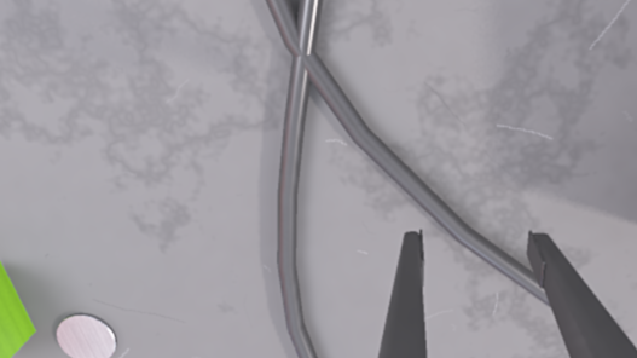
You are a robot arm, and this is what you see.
- State the up/down offset of the coin from the gripper's pointing line in the end effector's frame. Report lengths in inches.
- Move 3.1 in down.
- what's the forward distance to the coin from the fingertips along the approach axis
Report lengths in inches.
- The coin is 2.3 in ahead.
- Find the distance between the spot at pixel column 184, row 315 and the camera. Report lengths in inches.
- Estimated at 8.5 in.
- In the wrist cam, what up/down offset separates the end effector's pointing axis from the spot at pixel column 27, row 295 in inches?
- Around 2.4 in down, I think.
